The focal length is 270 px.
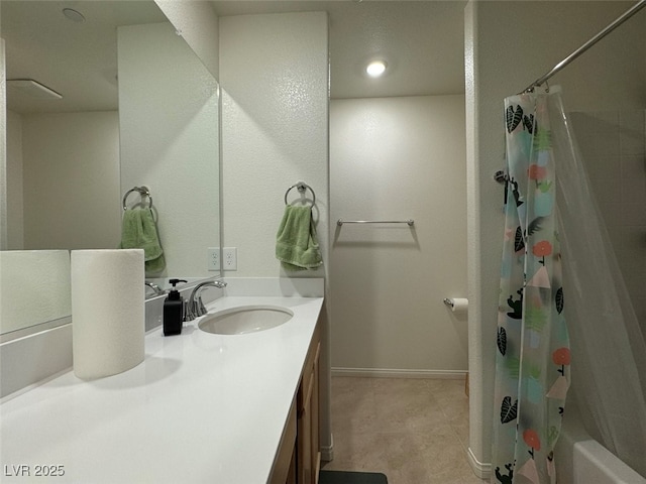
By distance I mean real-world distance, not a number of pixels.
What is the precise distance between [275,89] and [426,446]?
219 cm

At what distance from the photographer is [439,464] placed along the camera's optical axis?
1400mm

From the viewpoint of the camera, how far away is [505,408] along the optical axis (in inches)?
47.5

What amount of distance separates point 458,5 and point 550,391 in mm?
1920

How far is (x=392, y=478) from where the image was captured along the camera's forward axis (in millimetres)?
1312

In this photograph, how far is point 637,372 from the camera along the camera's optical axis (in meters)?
1.05

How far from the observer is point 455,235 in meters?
2.20

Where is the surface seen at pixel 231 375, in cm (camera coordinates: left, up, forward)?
(21, -30, 60)

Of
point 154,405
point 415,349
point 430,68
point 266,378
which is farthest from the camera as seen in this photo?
point 415,349

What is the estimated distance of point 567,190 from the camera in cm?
115

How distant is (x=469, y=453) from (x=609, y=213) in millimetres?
1426

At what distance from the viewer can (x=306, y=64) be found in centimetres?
146

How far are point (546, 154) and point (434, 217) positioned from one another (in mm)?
1088

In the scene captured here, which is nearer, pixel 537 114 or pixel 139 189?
pixel 139 189

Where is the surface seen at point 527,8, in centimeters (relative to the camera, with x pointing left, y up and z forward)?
(-100, 114, 131)

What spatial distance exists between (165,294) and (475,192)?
1.48 m

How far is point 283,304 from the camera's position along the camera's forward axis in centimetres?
133

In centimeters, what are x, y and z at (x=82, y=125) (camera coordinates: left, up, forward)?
(66, 32, 73)

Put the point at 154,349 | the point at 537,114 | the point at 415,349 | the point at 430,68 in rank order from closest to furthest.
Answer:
1. the point at 154,349
2. the point at 537,114
3. the point at 430,68
4. the point at 415,349

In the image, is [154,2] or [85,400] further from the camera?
[154,2]

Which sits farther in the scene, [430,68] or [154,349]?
[430,68]

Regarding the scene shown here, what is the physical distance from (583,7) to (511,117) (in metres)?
0.77

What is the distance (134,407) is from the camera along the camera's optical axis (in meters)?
0.48
